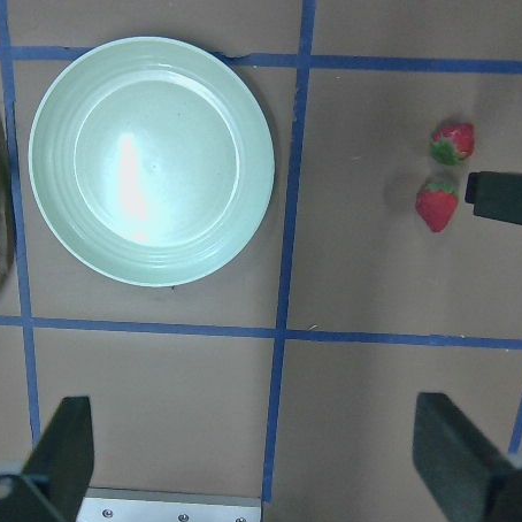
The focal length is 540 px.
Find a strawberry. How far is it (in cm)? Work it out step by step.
Position in the image: (436, 204)
Endpoints: (417, 195), (453, 213)
Apparent size = √((453 - 417)² + (213 - 195)²) = 40 px
Physical size ≈ 3.2 cm
Distance = focal length × physical size / apparent size = 540 × 3.2 / 40 = 43.2 cm
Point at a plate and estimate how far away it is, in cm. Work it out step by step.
Position in the image: (152, 148)
Endpoints: (151, 37), (151, 285)
Apparent size = 285 - 37 = 248 px
Physical size ≈ 19.6 cm
Distance = focal length × physical size / apparent size = 540 × 19.6 / 248 = 42.7 cm
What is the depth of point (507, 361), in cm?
49.9
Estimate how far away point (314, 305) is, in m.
0.488
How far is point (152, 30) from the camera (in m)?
0.420
